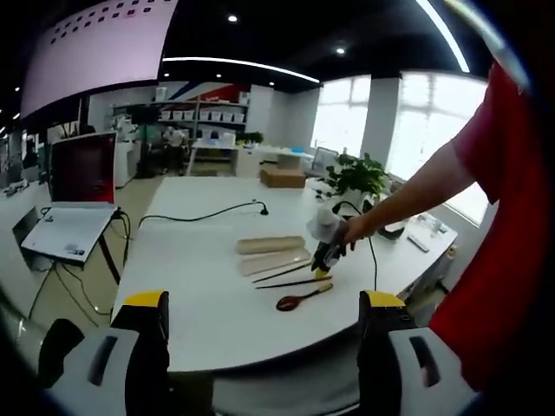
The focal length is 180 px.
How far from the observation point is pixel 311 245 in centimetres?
66.4

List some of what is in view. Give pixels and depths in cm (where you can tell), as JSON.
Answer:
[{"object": "black cable", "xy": [198, 219]}, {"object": "chopsticks", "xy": [294, 283], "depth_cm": 47.5}, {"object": "dark wooden spoon", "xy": [299, 302], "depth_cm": 41.1}, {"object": "laptop", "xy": [82, 186]}, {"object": "white table", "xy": [199, 259], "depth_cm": 50.0}]

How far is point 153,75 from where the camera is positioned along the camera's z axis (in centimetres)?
32.2

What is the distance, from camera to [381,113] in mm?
2494

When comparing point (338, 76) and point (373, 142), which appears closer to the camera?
point (373, 142)

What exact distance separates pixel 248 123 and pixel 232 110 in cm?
72.1

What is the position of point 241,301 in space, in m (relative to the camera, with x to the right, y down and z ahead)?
(-0.073, 0.217, 0.396)

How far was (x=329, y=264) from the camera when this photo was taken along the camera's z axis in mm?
423

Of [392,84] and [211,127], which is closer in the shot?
[392,84]

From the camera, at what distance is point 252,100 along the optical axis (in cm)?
555.7

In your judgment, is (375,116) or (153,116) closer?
(375,116)

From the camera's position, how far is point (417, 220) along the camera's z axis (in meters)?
1.157

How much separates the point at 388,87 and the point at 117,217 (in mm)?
3763

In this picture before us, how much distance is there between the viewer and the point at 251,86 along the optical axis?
530.5 centimetres

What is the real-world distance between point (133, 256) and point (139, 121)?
4.282 metres

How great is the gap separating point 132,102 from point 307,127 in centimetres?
570.6

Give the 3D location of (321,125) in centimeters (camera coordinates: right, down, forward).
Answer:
(132.4, -228.8, 446.9)

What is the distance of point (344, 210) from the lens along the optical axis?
1063mm
